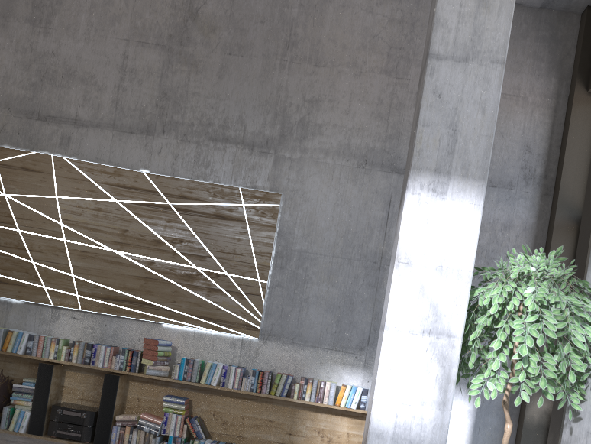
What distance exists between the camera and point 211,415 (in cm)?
674

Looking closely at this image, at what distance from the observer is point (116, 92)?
7355mm

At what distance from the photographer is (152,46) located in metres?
7.40

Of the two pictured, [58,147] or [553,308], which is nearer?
[553,308]

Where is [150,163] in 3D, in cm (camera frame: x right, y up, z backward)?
(-152, 59, -721)

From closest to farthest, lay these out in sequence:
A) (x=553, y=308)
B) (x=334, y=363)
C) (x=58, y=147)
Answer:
(x=553, y=308), (x=334, y=363), (x=58, y=147)

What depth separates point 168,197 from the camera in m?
7.10

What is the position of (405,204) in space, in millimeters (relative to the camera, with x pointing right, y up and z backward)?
(575, 89, -3513)

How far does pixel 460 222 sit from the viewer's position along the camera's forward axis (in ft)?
11.4

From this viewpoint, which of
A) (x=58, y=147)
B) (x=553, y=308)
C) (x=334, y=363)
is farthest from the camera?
(x=58, y=147)

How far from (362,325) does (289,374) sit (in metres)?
0.90

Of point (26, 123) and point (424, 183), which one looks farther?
point (26, 123)

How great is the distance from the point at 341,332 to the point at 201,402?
5.30ft

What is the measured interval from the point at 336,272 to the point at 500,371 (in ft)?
11.8

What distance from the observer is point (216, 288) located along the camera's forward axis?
22.7 feet

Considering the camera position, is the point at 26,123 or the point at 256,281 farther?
the point at 26,123

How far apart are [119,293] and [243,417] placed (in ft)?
5.92

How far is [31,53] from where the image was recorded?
24.6ft

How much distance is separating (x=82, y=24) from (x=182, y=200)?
217 cm

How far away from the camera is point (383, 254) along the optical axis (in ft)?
22.6

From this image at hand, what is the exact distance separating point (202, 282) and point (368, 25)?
316cm

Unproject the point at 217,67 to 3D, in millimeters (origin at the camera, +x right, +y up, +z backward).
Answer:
(-803, 1588, -7310)

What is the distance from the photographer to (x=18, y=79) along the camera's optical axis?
294 inches
